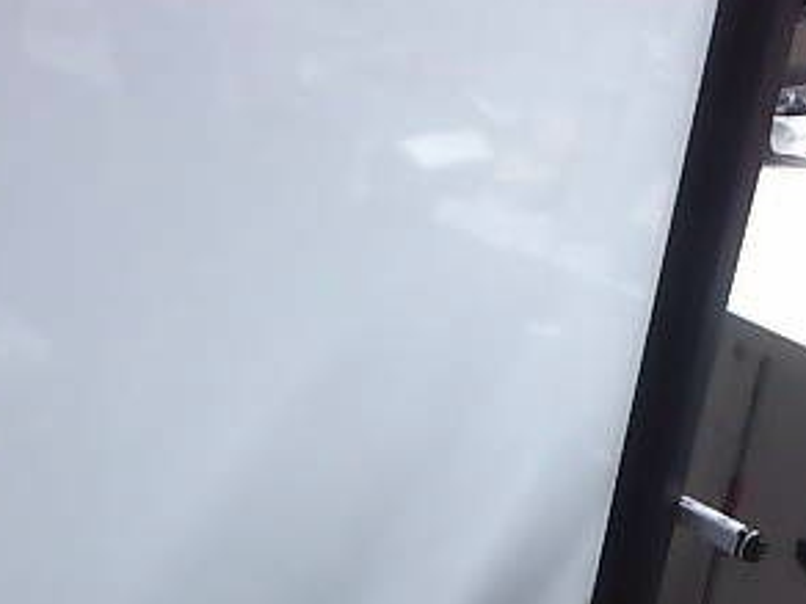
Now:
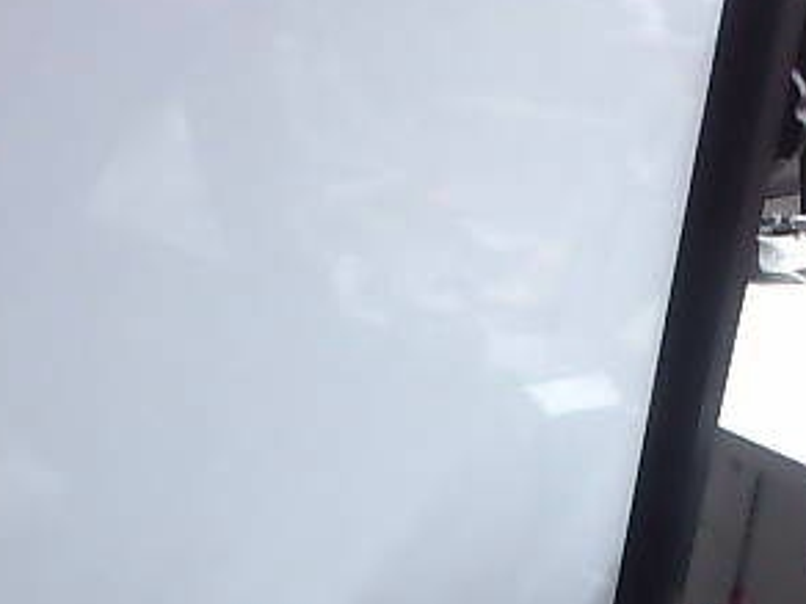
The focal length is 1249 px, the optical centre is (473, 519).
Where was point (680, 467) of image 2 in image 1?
[685, 354]
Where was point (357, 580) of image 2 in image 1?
[354, 464]
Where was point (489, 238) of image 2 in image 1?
[493, 109]
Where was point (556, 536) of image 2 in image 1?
[556, 422]
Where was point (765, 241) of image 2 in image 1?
[779, 121]
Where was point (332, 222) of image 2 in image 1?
[328, 88]
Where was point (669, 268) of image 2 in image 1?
[679, 145]
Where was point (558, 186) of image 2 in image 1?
[566, 54]
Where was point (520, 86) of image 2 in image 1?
out of view
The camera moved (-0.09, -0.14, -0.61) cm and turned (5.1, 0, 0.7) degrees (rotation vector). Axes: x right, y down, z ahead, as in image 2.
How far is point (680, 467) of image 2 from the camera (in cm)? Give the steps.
Match in image 1: (685, 354)
Lens distortion: small
Without the rotation = (685, 354) rotated by (-5.1, 0, -0.7) degrees = (682, 464)
Parallax in y = 464 - 467 = -3 px, too small to triangulate
Depth by eye ≈ 56.7 cm
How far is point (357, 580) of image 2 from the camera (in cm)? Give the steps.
Match in image 1: (354, 464)
Lens distortion: small
Without the rotation = (354, 464) rotated by (-5.1, 0, -0.7) degrees = (354, 577)
Parallax in x = 354 - 357 = -3 px, too small to triangulate
Depth by eye ≈ 45.0 cm
